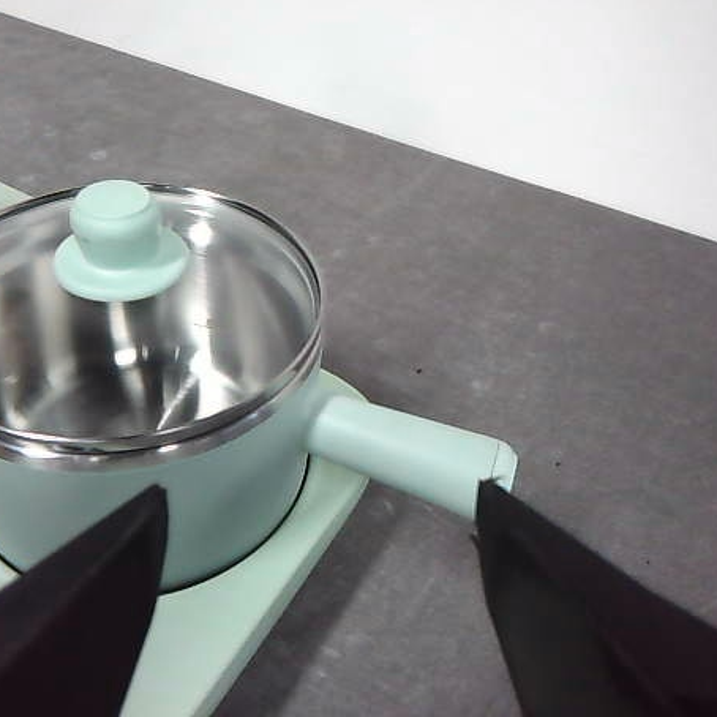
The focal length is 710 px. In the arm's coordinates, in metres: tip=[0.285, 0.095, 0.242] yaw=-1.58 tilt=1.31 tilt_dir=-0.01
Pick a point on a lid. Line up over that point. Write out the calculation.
Lid: pixel (138, 329)
Spot straight below the gripper: below the image
Offset right in the image: about -0.065 m
Offset up in the image: about 0.127 m
Image right, in the arm's axes = (cos(yaw), sin(yaw)) = (cos(-1.58), sin(-1.58)) = (-0.009, -1.000)
Image up, in the arm's axes = (-sin(yaw), cos(yaw)) = (1.000, -0.009)
Move = offset right * image right + offset up * image up = -0.065 * (-0.009, -1.000) + 0.127 * (1.000, -0.009) = (0.128, 0.064) m
Target = tip + move = (0.285, 0.095) + (0.128, 0.064) = (0.413, 0.159) m
Distance to move = sqrt(0.128^2 + 0.064^2) = 0.143 m
Lined up before moving (within 0.02 m)? 0.143 >= 0.02, so no
